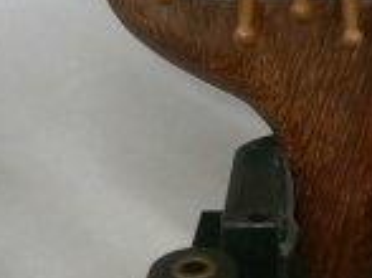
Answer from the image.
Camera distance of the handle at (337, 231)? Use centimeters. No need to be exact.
8
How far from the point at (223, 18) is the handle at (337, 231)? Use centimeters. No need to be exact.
3
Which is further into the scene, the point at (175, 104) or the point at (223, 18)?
point at (175, 104)
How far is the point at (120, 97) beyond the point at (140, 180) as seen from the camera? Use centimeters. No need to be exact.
5
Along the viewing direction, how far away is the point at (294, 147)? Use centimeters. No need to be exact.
8
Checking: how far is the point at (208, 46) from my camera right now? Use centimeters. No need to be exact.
8
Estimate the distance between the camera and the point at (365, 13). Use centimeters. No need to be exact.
7
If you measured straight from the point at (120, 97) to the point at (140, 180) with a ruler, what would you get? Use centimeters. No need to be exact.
6
